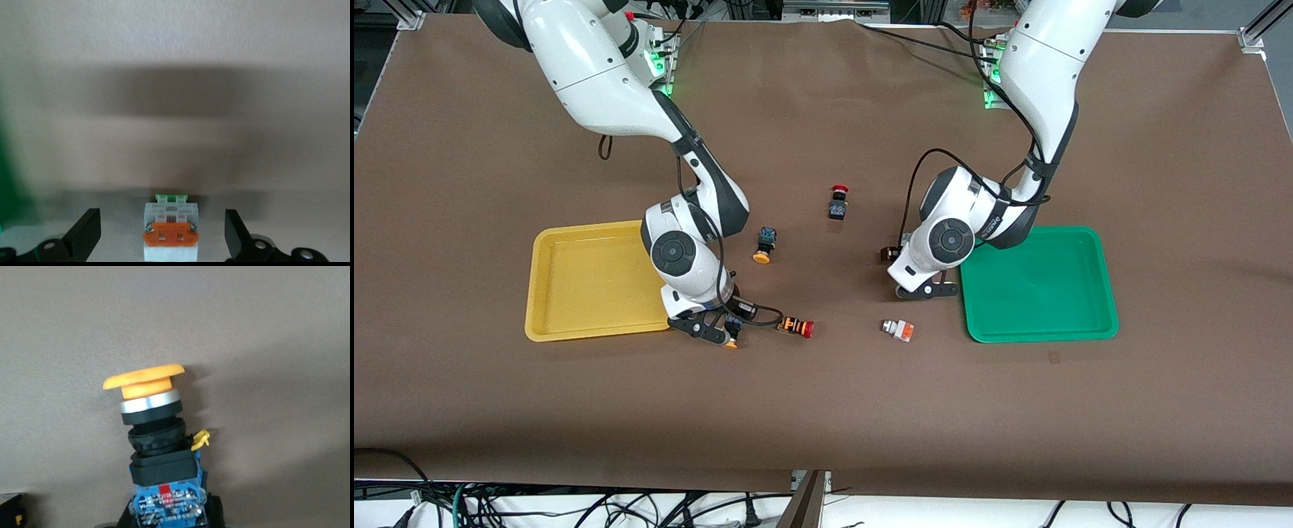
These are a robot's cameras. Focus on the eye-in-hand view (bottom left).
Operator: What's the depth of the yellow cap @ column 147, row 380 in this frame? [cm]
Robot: It's 12.9 cm away.
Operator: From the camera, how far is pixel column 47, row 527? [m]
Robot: Roughly 0.177 m.
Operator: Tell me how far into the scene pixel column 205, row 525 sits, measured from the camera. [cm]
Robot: The depth is 13.2 cm.
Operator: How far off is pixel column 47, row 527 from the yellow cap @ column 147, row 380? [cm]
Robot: They're about 12.2 cm apart.
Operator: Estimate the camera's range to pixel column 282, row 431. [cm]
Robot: Roughly 14.6 cm from the viewpoint.
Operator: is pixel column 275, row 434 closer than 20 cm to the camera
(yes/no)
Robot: yes
